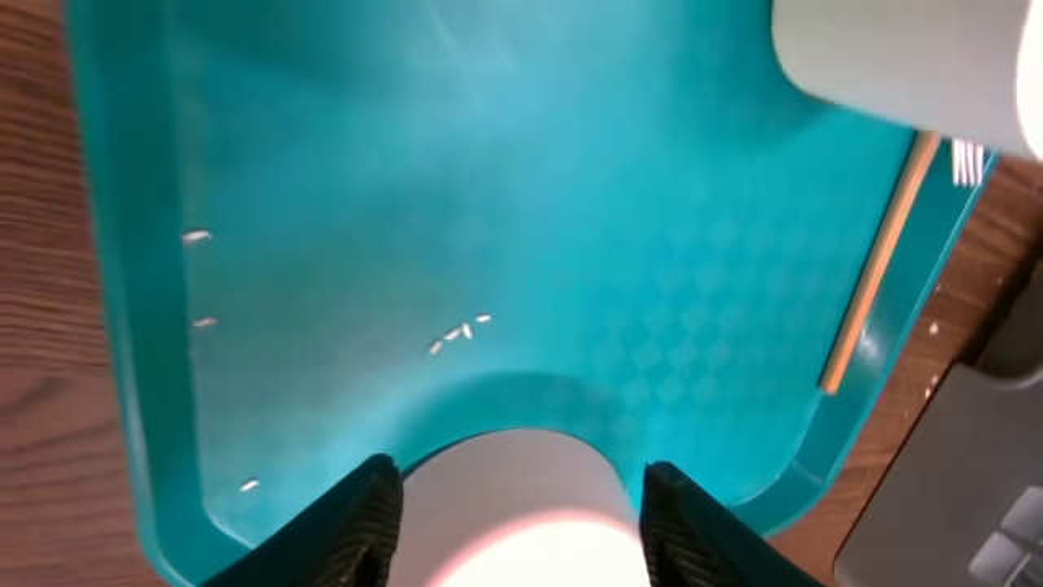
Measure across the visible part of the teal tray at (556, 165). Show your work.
Actual size ≈ 30.2 cm
Opposite edges: (105, 294), (964, 218)
Apparent size = √((964 − 105)² + (294 − 218)²) = 862 px
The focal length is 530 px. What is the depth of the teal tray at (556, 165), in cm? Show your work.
Distance = focal length × actual size / apparent size = 530 × 30.2 / 862 = 18.6 cm
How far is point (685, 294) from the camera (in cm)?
20.8
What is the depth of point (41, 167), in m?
0.136
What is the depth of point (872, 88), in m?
0.142
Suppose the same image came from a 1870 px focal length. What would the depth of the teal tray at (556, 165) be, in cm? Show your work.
Distance = focal length × actual size / apparent size = 1870 × 30.2 / 862 = 65.5 cm
